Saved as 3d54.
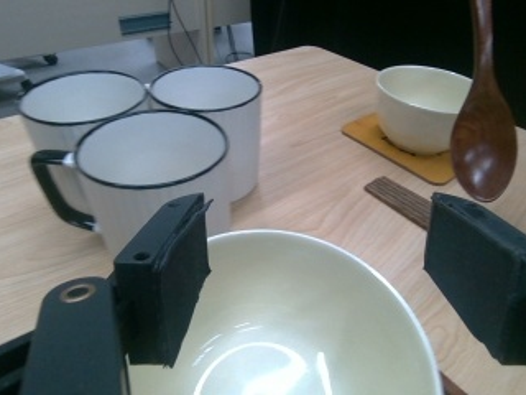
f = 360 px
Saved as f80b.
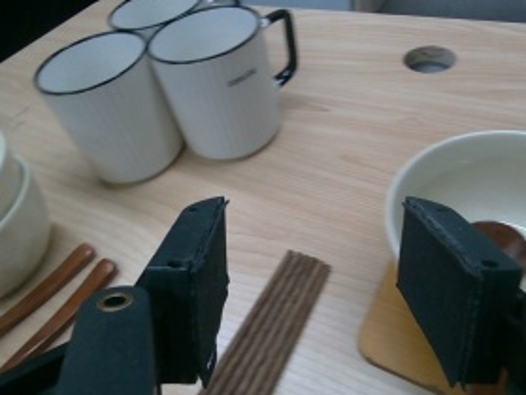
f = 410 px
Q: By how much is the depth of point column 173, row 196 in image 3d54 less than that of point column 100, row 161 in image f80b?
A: 5.4 inches
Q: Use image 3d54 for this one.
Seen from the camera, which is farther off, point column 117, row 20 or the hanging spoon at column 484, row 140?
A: point column 117, row 20
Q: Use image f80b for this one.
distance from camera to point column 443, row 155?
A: 8.6 inches
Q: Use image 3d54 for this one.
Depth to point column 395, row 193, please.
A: 13.1 inches
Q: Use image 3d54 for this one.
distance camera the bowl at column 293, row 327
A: 7.5 inches
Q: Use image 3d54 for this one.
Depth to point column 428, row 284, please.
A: 10.2 inches
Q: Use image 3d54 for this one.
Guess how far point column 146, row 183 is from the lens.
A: 10.3 inches
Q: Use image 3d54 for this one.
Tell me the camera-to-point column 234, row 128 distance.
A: 10.5 inches
